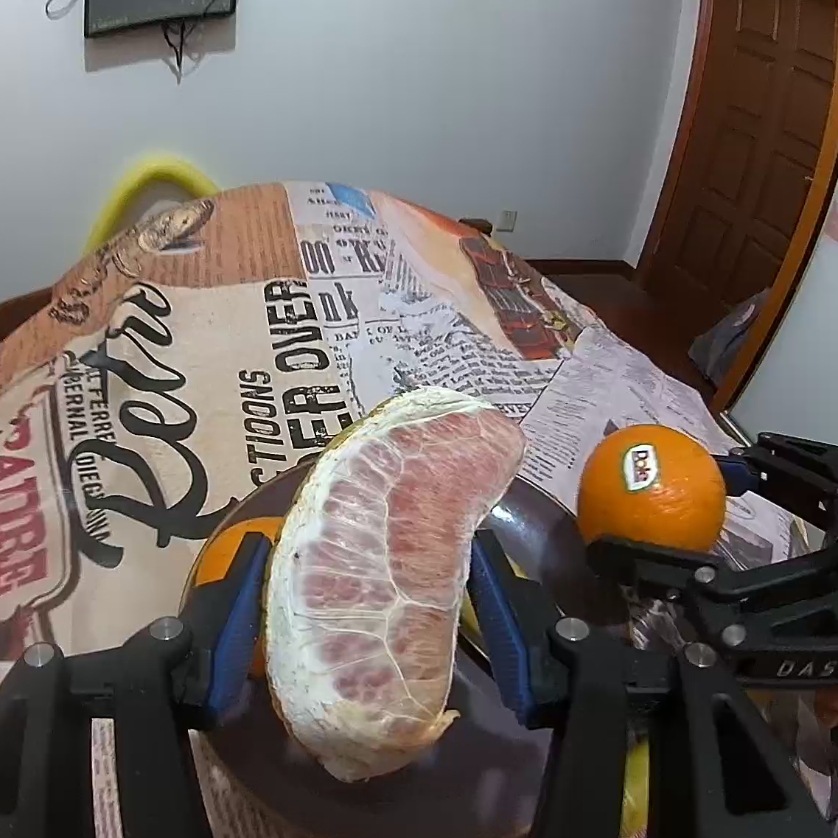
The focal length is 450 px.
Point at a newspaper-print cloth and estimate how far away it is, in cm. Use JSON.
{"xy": [205, 351], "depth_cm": 33.4}
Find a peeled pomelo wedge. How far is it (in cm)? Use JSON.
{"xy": [368, 568], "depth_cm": 10.3}
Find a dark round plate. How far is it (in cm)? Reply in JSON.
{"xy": [466, 797], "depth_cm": 12.4}
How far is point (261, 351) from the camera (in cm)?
34.2
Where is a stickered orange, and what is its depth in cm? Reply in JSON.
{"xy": [651, 485], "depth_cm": 13.8}
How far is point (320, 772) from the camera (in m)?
0.129
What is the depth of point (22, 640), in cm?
13.8
